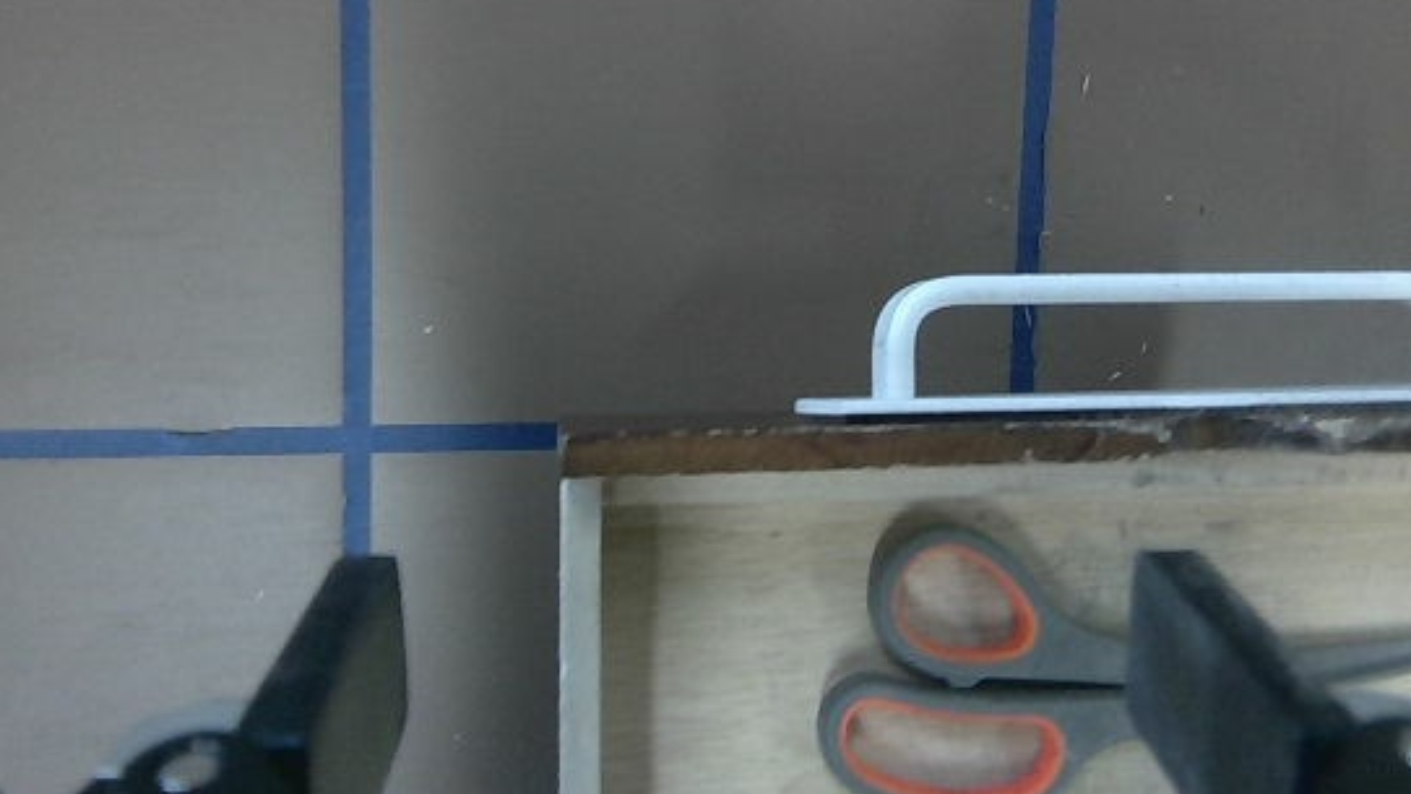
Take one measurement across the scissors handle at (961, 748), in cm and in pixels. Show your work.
Physical span ≈ 7.5 cm
Edges: (822, 739), (1089, 757)
Span in pixels = sqrt((1089 - 822)^2 + (757 - 739)^2) = 268 px
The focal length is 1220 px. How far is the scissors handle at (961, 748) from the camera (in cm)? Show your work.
Depth = focal length * physical span / span in pixels = 1220 * 7.5 / 268 = 34.1 cm
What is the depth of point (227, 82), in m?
0.410
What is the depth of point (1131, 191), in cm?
44.9
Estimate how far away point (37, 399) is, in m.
0.413
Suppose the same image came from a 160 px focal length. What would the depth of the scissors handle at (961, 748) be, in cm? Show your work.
Depth = focal length * physical span / span in pixels = 160 * 7.5 / 268 = 4.5 cm
